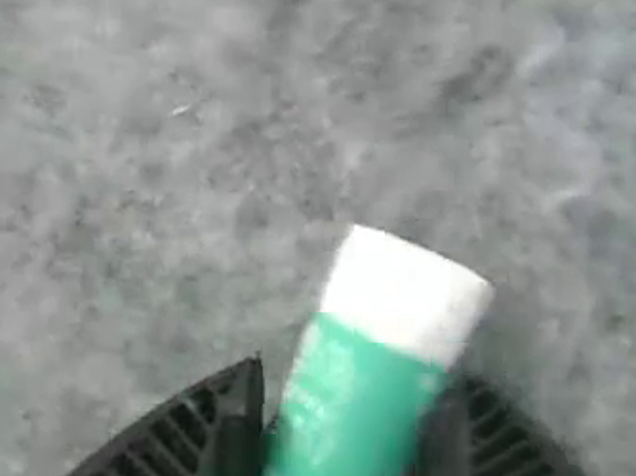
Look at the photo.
1. Can you estimate how far the green-and-white glue stick at column 353, row 459 is from the surface at column 120, row 349, in inches?
1.6 inches
2. Let me know the depth of the green-and-white glue stick at column 353, row 459. [inches]
4.5 inches
3. camera to the surface at column 120, row 349 distance pls
[inches]
5.3 inches
4. What is the depth value of the surface at column 562, row 256, in inches?
4.6 inches
